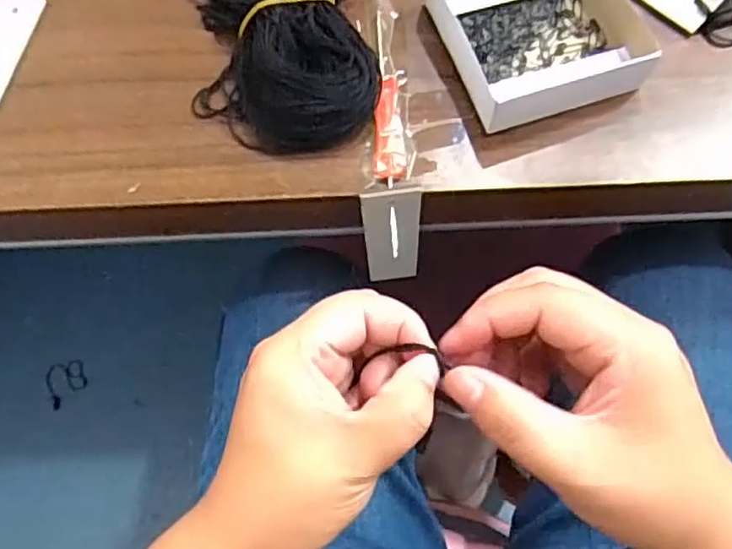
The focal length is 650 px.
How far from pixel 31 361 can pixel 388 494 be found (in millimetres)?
851

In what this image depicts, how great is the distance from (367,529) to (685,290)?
268mm

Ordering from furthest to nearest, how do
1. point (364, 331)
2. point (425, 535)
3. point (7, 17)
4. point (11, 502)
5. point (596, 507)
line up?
1. point (11, 502)
2. point (425, 535)
3. point (7, 17)
4. point (364, 331)
5. point (596, 507)

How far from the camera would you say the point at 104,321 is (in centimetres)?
109.2

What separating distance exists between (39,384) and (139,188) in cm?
87.1

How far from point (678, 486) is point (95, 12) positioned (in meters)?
0.40

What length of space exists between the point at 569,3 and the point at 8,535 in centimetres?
113.8

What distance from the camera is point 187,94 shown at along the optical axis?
1.231 feet

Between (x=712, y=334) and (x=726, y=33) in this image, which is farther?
(x=712, y=334)

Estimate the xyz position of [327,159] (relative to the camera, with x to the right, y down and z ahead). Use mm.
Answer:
(-21, -63, 355)

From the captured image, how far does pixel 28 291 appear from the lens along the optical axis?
1.09 metres

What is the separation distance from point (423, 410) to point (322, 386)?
39mm

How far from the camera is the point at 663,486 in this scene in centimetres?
22.0

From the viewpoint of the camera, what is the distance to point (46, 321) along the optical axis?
1.09 meters

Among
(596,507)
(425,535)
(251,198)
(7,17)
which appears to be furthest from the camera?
(425,535)

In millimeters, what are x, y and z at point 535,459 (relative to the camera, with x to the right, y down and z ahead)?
(59, 65, 223)

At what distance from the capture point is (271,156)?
35.9 centimetres

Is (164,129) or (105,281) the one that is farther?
(105,281)

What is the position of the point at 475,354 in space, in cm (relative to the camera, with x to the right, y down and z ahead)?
(4.4, 3.2, 25.8)

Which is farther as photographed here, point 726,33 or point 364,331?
point 726,33

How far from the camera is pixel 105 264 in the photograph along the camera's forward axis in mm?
1087

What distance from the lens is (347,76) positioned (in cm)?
34.5

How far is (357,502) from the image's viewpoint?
233mm
